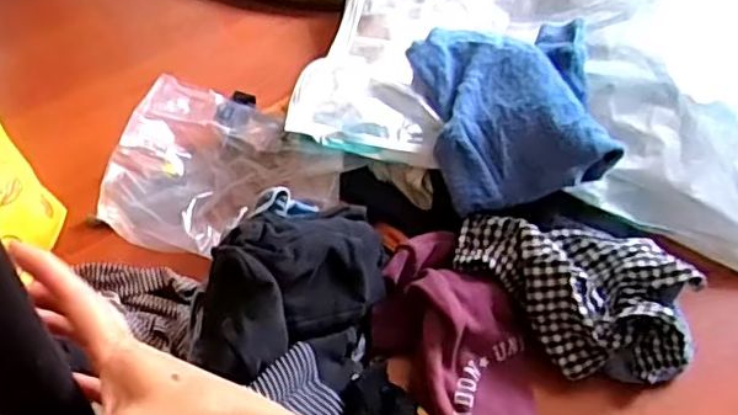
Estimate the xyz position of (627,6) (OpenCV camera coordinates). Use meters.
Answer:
(0.375, -0.291, 1.166)

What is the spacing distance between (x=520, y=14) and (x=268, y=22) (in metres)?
0.454

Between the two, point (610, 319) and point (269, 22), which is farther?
point (269, 22)

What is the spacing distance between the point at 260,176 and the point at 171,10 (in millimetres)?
594

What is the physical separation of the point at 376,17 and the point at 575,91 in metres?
0.428

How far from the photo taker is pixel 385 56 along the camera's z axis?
1255mm

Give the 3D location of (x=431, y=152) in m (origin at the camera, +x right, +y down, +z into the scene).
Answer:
(0.078, -0.071, 1.004)

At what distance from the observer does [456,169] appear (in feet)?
3.234

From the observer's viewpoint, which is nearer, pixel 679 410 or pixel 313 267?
pixel 313 267

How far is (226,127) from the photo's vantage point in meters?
1.064

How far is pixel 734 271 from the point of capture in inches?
41.86

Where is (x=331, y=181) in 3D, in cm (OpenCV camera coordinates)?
(-5.6, -3.4, 101.4)

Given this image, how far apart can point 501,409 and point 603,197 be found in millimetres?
333

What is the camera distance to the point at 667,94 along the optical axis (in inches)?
42.03

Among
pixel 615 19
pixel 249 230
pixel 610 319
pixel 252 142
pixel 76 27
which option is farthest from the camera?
pixel 76 27

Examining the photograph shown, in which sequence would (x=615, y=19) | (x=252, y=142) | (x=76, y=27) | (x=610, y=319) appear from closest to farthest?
(x=610, y=319), (x=252, y=142), (x=615, y=19), (x=76, y=27)

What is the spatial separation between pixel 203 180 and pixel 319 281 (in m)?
0.329

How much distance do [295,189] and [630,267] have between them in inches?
17.44

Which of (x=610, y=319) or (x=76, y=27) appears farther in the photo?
(x=76, y=27)

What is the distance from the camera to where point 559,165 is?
94.8 cm

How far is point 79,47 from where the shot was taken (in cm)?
130.9

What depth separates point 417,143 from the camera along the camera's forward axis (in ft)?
3.319

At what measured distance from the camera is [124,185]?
1.009m
